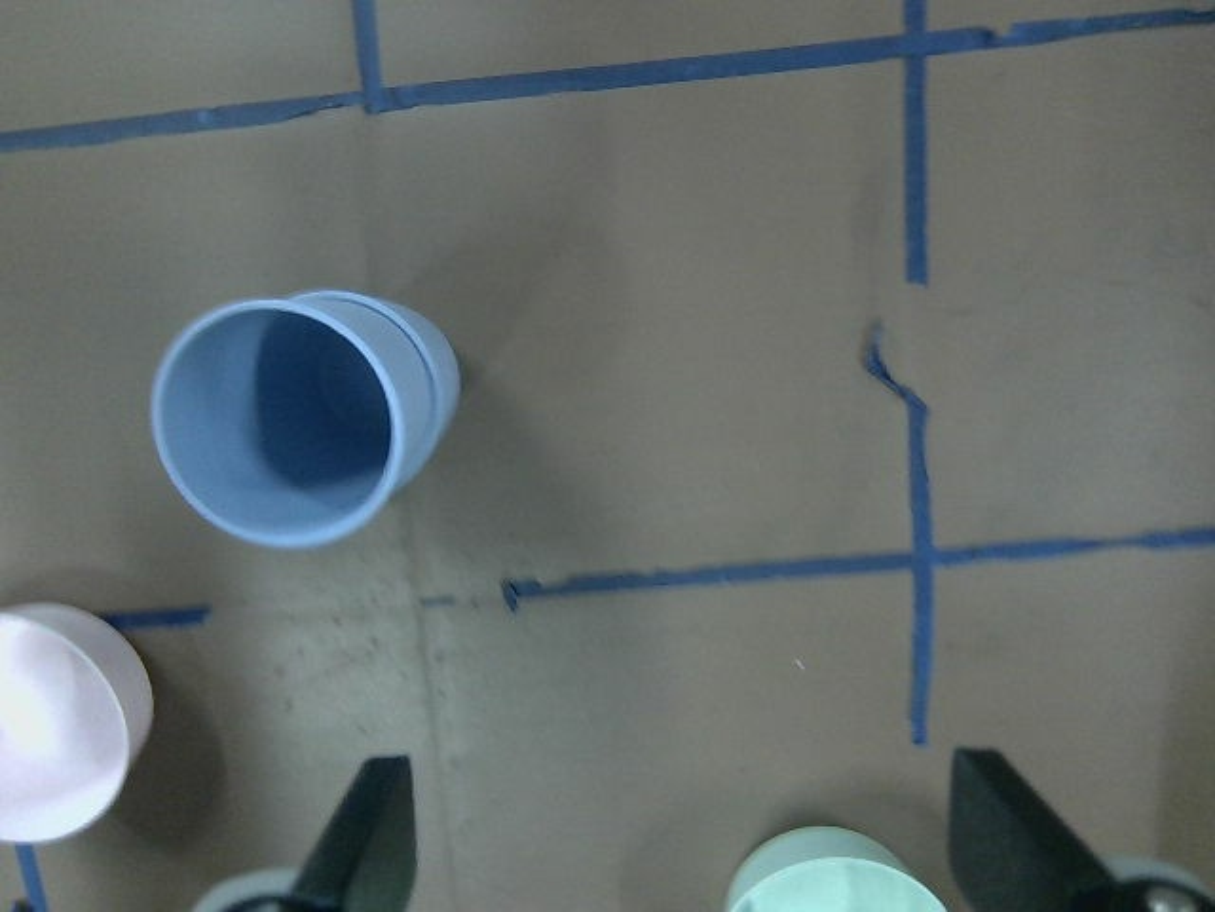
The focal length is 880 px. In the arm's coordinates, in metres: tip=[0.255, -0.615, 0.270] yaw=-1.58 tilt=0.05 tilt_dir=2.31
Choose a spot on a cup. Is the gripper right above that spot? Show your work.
Cup: pixel (73, 679)
Going straight down, the gripper lands at: (659, 503)
Offset right in the picture ~ -0.303 m
Offset up in the picture ~ -0.088 m
Picture right, in the arm's axes = (cos(yaw), sin(yaw)) = (cos(-1.58), sin(-1.58)) = (-0.009, -1.000)
Picture up, in the arm's axes = (-sin(yaw), cos(yaw)) = (1.000, -0.009)
Move = offset right * picture right + offset up * picture up = -0.303 * (-0.009, -1.000) + (-0.088) * (1.000, -0.009) = (-0.085, 0.304) m
Target = tip + move = (0.255, -0.615) + (-0.085, 0.304) = (0.170, -0.311) m
Length of the move = sqrt((-0.085)**2 + 0.304**2) = 0.316 m
Lined up (within 0.02 m)? 0.316 >= 0.02, so no
